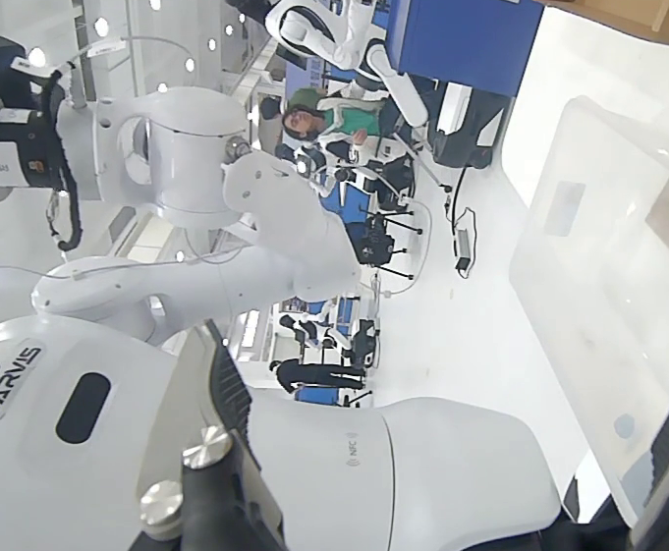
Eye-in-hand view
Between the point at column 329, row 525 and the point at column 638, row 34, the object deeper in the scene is the point at column 329, row 525.
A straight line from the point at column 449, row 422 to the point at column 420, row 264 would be 3162 millimeters long.
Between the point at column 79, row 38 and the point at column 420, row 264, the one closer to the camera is the point at column 420, row 264.
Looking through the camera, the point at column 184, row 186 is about 399 millimeters away.
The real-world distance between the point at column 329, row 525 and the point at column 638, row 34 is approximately 491 millimeters.
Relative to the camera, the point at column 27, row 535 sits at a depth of 338 millimeters.
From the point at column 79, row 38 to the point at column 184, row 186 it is 5443 millimeters.
